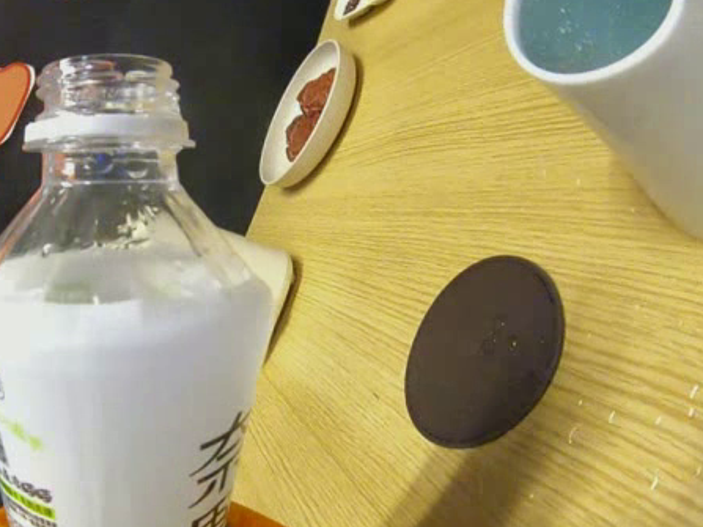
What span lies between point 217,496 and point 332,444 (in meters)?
0.20

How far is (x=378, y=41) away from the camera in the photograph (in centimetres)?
49.6

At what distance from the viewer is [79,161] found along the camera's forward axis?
77mm

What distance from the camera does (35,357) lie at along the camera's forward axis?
0.06 m

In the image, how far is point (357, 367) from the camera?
0.980 ft

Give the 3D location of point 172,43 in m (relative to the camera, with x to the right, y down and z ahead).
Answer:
(-0.220, -0.360, 0.637)

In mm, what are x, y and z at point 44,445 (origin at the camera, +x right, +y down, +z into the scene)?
(-46, 34, 66)

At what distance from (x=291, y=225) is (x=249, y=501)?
308 millimetres

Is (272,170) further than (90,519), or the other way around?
(272,170)

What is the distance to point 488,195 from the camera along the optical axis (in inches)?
10.61

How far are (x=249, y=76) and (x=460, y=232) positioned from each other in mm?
530

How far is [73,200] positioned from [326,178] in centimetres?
41.1

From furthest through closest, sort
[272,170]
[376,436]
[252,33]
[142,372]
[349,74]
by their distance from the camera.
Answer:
[252,33]
[272,170]
[349,74]
[376,436]
[142,372]

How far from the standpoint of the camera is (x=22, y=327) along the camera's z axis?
61 millimetres

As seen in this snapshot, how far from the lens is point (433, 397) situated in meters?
0.23

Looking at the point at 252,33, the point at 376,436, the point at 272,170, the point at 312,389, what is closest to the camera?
the point at 376,436

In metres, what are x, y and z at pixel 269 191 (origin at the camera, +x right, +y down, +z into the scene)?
(-0.098, -0.102, 0.629)

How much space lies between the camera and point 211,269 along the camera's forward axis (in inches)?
3.20

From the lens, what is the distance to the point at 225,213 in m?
0.68

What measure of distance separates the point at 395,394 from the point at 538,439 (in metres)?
0.10

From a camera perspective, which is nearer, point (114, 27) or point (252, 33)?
point (114, 27)

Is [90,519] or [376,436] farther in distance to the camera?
[376,436]

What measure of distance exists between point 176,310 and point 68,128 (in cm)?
4.1
